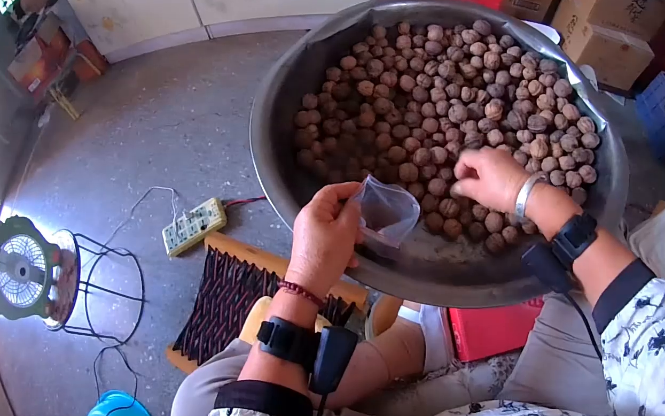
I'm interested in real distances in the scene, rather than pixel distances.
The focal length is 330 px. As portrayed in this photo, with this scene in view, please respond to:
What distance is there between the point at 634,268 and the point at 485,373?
1.002 feet

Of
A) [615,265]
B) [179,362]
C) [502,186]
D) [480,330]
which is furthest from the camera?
[179,362]

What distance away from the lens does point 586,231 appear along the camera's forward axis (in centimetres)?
26.9

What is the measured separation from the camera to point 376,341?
0.500 m

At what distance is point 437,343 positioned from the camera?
0.496m

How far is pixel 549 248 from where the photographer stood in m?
0.302

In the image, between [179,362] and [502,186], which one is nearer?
[502,186]

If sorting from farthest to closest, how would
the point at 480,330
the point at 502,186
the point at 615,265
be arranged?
1. the point at 480,330
2. the point at 502,186
3. the point at 615,265

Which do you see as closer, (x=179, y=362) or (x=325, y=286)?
(x=325, y=286)

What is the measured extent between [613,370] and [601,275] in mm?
115

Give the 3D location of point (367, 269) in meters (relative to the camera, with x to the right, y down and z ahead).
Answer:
(0.043, 0.076, 0.401)

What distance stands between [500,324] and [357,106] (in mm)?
488

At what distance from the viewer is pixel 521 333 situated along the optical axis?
18.11 inches

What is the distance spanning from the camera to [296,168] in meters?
0.566

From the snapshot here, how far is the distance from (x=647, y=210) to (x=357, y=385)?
117.8cm

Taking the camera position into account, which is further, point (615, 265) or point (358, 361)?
point (358, 361)

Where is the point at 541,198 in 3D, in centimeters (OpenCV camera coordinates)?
(22.0, -1.5, 30.0)

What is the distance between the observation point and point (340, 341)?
0.301 m

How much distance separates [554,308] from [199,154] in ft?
3.751

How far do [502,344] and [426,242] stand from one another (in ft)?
0.732

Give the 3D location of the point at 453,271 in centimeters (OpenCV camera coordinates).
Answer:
(20.7, 10.8, 53.0)

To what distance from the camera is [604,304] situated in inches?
10.17

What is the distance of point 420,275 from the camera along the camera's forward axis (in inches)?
21.08
